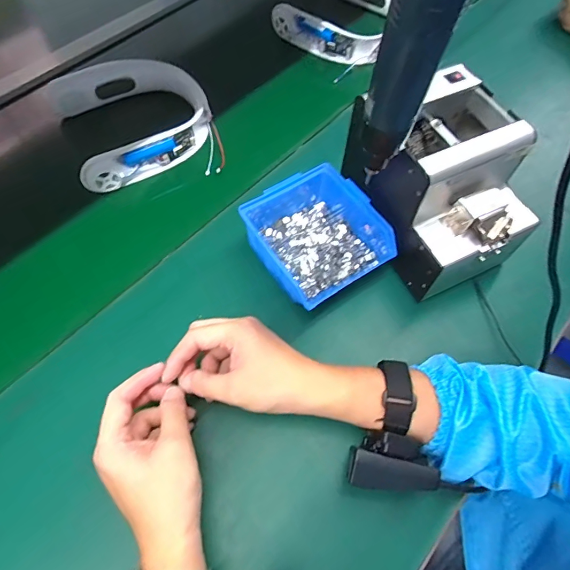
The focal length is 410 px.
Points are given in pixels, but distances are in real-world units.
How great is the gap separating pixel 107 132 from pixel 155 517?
0.603 m

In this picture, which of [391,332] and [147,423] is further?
[391,332]

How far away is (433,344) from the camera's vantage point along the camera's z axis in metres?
0.452

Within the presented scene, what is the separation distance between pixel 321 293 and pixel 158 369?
18.2 centimetres

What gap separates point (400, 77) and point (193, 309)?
361 mm

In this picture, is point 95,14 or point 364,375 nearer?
point 364,375

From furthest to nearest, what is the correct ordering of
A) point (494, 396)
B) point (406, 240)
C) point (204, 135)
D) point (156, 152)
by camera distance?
point (204, 135) → point (156, 152) → point (406, 240) → point (494, 396)

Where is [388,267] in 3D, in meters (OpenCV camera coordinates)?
(0.117, -0.020, 0.463)

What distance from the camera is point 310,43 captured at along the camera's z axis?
695 mm

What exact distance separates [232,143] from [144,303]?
254 millimetres

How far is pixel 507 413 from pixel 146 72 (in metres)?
0.621

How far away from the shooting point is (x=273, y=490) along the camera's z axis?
1.226ft

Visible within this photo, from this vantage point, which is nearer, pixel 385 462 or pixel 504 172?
pixel 385 462

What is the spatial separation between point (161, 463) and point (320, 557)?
0.164 metres

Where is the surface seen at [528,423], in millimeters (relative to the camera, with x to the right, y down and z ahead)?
(193, 110, 324)

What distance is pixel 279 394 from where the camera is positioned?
1.108 ft

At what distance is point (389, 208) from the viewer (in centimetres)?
42.3

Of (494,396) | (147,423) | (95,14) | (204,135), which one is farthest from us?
(95,14)

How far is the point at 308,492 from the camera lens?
1.220 feet

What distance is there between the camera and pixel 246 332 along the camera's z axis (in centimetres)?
34.2

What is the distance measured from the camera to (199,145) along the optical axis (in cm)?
57.8

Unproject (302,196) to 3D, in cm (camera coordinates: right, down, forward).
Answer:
(2.1, -10.9, 50.5)

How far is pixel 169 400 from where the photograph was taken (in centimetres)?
34.6
